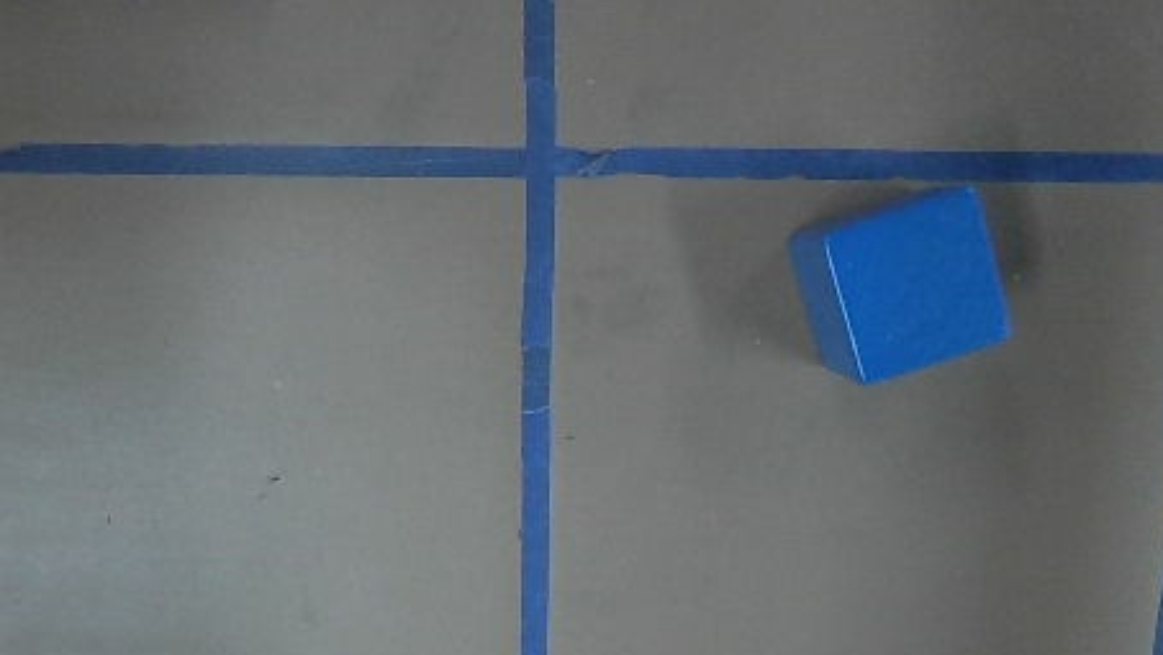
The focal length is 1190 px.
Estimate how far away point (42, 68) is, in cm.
39.5
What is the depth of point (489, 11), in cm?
39.4
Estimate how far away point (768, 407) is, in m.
0.426
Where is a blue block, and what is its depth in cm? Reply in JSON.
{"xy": [897, 281], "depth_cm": 36.6}
